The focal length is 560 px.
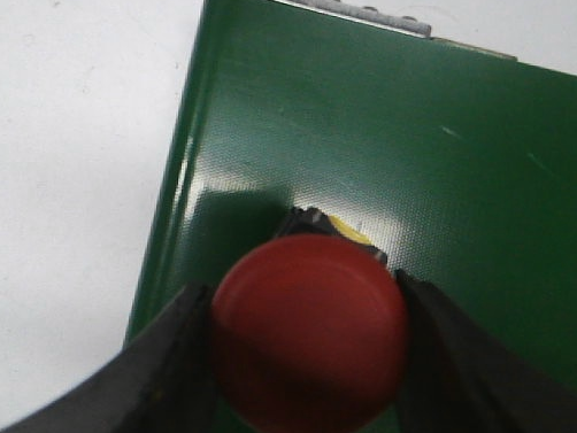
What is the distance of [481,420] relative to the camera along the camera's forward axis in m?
0.078

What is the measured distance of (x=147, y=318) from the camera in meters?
0.191

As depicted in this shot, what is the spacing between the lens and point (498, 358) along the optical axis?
88 mm

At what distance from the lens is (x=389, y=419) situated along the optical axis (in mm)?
196

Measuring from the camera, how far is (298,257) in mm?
112

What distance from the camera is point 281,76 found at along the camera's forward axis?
0.630 ft

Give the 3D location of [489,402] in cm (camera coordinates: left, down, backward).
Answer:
(-2.7, 2.5, -7.8)

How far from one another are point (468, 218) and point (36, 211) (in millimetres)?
185

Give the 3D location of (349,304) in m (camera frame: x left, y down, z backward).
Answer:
(-0.012, 0.017, -0.109)

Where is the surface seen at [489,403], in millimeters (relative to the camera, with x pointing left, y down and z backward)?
(-27, 25, -77)

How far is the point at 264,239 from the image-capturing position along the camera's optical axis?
7.58 inches

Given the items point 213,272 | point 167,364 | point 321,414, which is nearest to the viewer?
point 167,364

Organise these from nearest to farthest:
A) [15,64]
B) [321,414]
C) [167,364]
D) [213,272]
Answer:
[167,364] → [321,414] → [213,272] → [15,64]

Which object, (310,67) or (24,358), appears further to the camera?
(24,358)

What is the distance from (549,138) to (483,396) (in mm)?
146

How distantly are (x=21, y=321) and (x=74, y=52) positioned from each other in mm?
122

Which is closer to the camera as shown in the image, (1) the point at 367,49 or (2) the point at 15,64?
(1) the point at 367,49

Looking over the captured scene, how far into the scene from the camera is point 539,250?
0.199m

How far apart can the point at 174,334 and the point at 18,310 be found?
18.9 centimetres

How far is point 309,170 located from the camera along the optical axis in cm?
19.4

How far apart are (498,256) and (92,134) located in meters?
0.181

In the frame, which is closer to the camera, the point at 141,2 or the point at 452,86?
the point at 452,86

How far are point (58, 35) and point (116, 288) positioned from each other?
118mm
